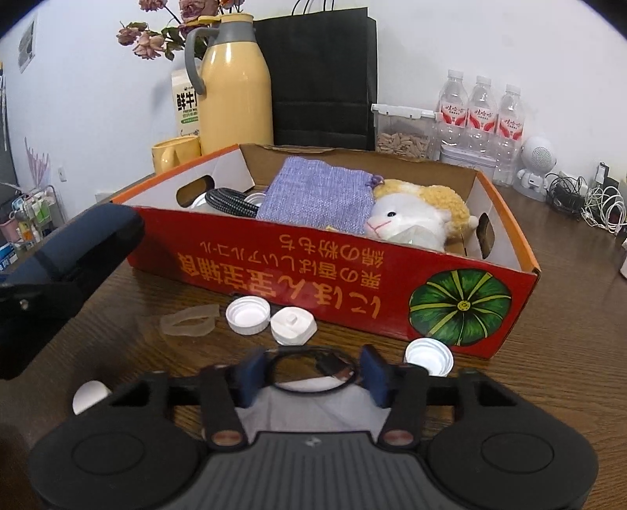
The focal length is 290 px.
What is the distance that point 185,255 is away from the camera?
0.669 feet

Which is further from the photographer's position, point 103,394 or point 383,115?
point 383,115

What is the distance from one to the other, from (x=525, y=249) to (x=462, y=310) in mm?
56

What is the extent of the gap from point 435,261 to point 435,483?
0.373ft

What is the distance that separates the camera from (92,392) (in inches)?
5.14

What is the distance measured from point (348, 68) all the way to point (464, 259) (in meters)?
0.479

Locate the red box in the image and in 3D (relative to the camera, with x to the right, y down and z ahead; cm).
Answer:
[314,283], at (0.0, 0.0, 17.5)

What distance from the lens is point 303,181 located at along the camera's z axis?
25.4 cm

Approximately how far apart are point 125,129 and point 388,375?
1.155m

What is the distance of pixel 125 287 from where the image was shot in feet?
0.745

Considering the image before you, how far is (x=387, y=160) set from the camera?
0.323m

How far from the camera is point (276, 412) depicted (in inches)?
5.31

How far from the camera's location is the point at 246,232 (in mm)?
169

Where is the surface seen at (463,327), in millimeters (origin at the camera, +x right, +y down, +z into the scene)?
(88, 26, 156)

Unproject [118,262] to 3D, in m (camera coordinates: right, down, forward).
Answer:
(-0.118, -0.013, 0.148)

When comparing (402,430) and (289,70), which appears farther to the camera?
(289,70)

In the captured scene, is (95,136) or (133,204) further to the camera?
(95,136)

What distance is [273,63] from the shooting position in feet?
1.533
